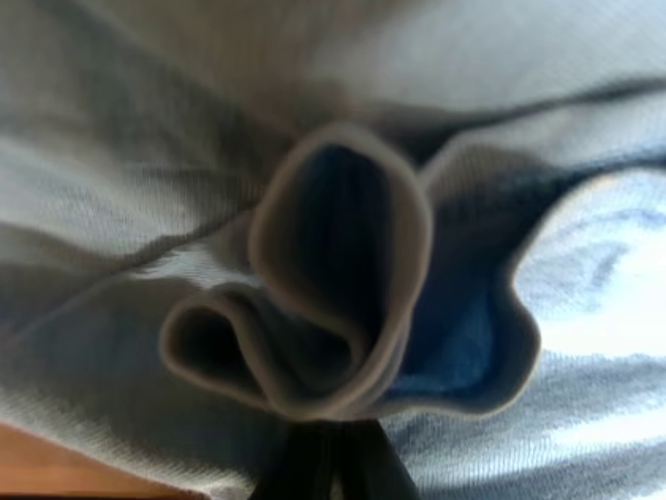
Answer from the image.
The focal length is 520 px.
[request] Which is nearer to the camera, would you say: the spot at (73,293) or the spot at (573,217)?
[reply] The spot at (573,217) is the nearer one.
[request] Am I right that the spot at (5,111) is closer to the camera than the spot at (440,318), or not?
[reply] Yes.
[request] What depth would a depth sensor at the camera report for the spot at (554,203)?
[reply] Depth: 3 inches.
